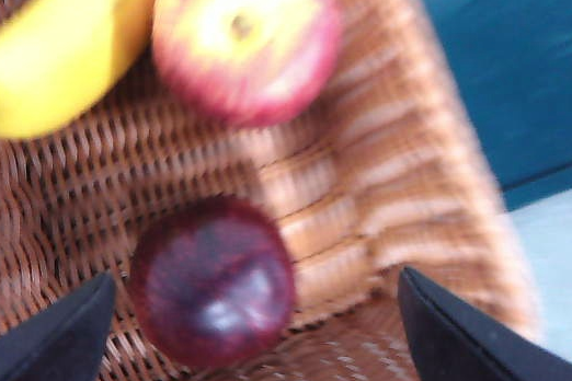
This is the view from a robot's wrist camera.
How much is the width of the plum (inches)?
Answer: 2.2 inches
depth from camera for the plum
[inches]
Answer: 6.1 inches
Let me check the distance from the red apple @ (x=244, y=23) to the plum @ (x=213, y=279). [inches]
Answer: 3.3 inches
